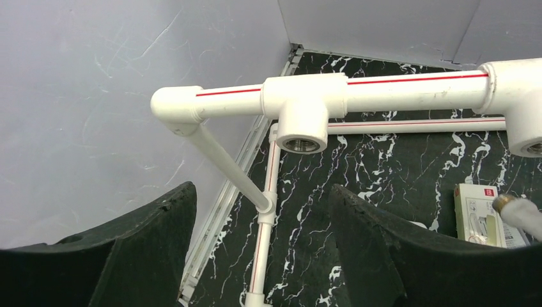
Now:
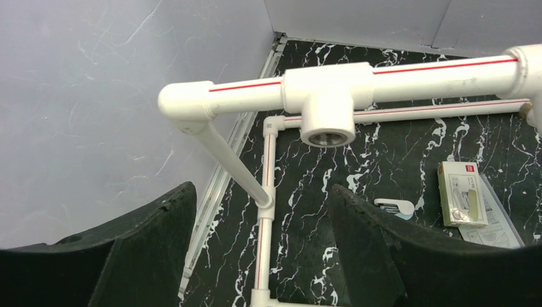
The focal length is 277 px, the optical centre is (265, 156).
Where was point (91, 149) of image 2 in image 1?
[103, 159]
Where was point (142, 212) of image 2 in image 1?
on the gripper
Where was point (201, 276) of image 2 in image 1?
[206, 287]
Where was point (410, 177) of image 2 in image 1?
[424, 197]
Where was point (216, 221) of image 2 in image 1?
[224, 232]
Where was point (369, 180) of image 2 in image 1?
[381, 199]
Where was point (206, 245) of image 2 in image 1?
[212, 256]
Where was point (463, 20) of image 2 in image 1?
[487, 36]
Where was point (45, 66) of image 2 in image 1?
[62, 80]
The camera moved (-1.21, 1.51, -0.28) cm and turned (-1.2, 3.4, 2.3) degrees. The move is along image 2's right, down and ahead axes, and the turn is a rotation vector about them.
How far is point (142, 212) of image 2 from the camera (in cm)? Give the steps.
Same point in image 1: it moves with the camera, so can't triangulate
Depth ≈ 10.0 cm
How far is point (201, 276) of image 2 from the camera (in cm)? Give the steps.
Same point in image 1: (206, 287)
Lens distortion: small
Without the rotation = (206, 287) rotated by (1.2, -3.4, -2.3) degrees = (194, 284)
Parallax in y = 284 - 276 = 8 px, too small to triangulate
Depth ≈ 55.4 cm
